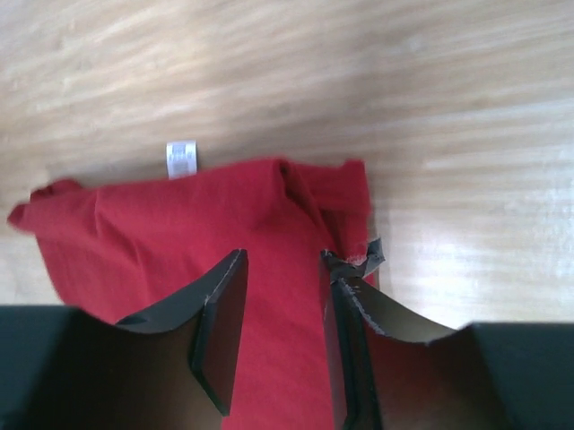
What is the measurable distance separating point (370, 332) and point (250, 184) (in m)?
0.11

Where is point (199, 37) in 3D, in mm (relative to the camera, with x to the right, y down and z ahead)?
(-47, -94, 184)

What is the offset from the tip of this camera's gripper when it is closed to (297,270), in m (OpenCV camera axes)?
(0.007, 0.011, 0.029)

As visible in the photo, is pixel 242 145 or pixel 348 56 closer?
pixel 348 56

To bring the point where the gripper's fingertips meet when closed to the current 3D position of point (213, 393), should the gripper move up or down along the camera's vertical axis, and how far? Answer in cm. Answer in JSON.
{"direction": "down", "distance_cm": 2.6}

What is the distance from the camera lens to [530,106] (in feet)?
0.43

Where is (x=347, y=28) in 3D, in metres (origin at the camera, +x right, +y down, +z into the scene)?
(0.025, -0.080, 0.150)

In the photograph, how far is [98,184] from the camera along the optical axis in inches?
10.67

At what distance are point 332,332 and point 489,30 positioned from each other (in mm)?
123

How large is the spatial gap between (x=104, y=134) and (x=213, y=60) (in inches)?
4.39

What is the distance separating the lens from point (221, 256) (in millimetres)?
191

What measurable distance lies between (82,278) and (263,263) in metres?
0.18

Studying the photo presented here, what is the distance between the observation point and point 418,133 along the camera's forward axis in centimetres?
15.3

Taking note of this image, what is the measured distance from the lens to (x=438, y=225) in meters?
0.16

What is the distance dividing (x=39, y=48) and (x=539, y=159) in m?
0.31

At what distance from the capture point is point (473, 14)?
0.13 metres

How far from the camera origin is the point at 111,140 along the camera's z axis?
24.5 centimetres

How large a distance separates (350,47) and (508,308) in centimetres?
14.0

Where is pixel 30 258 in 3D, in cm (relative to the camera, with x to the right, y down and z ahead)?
(-27.5, 4.7, 37.1)

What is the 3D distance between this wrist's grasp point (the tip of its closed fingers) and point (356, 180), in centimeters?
5.1

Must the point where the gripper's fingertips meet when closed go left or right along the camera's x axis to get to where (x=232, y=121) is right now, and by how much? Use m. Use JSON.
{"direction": "left", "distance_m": 0.028}

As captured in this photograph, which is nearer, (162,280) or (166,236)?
(166,236)

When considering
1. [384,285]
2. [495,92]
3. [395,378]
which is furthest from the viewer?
[384,285]

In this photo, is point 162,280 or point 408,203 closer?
point 408,203

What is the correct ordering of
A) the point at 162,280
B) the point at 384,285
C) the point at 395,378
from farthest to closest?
1. the point at 162,280
2. the point at 384,285
3. the point at 395,378

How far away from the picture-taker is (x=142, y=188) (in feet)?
0.66

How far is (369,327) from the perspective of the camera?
7.2 cm
